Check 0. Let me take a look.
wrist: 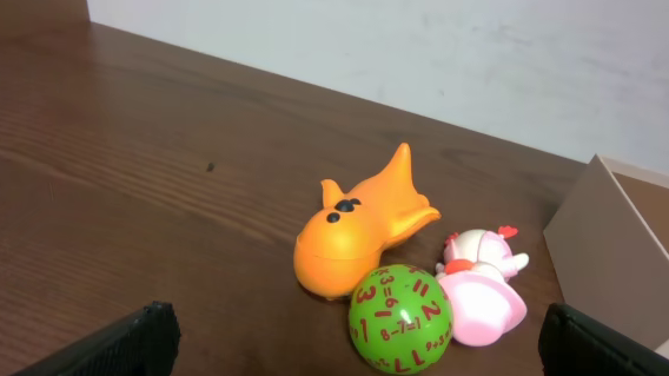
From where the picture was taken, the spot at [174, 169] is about 37.8 cm away.
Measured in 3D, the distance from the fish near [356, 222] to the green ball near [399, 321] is 7.1 cm.
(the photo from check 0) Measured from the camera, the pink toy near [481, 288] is 24.9 cm away.
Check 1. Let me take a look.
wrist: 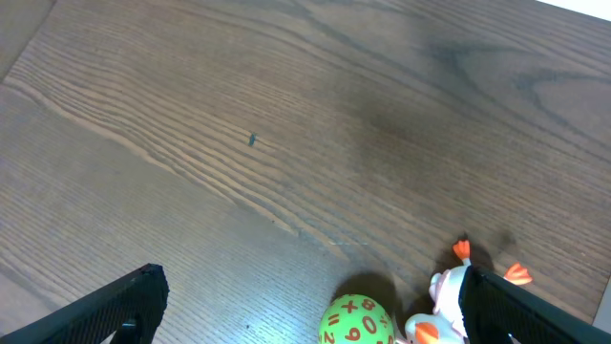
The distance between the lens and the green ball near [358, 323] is 25.1 cm.
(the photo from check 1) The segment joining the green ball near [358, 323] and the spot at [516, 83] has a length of 29.7 cm.
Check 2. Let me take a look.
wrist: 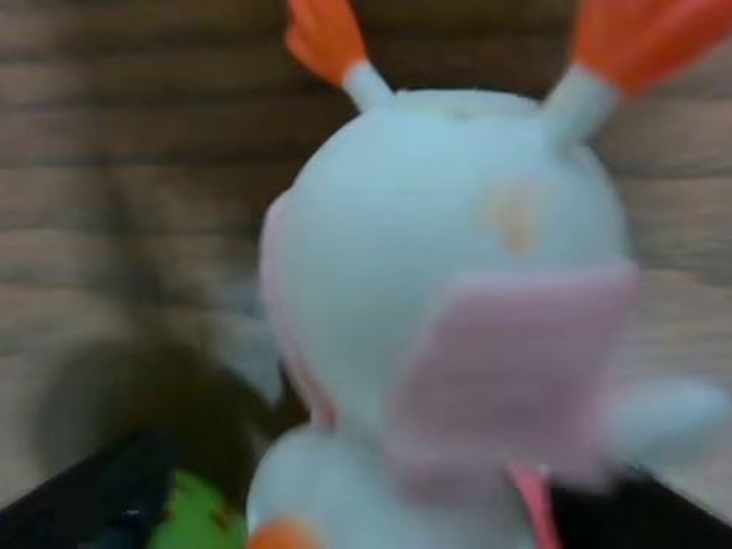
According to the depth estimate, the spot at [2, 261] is 10.5 cm from the camera.
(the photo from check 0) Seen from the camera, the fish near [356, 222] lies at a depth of 25.5 cm.
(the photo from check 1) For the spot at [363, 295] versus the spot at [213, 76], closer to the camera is the spot at [363, 295].
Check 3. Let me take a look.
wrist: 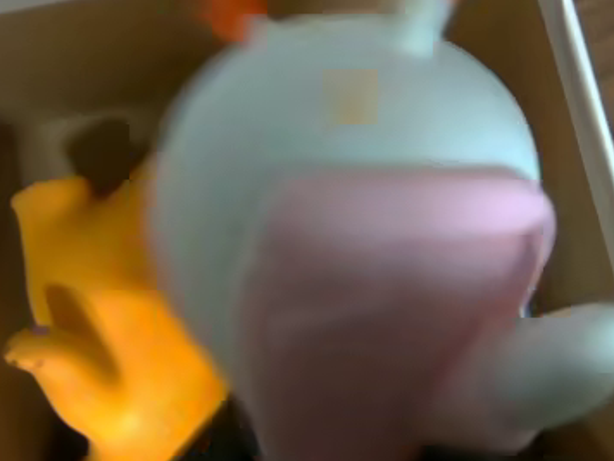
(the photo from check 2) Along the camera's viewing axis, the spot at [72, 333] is 11.2 cm out.
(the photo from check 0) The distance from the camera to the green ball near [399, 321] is 21.1 cm.
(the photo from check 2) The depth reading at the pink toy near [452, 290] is 5.5 cm.
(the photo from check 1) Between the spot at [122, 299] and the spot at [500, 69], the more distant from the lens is the spot at [500, 69].
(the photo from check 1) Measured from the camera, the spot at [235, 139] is 35.9 cm away.
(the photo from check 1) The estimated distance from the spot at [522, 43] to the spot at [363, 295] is 32.2 cm.
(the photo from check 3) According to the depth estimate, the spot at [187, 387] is 16.8 cm from the camera.
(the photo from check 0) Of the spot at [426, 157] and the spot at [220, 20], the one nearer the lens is the spot at [426, 157].
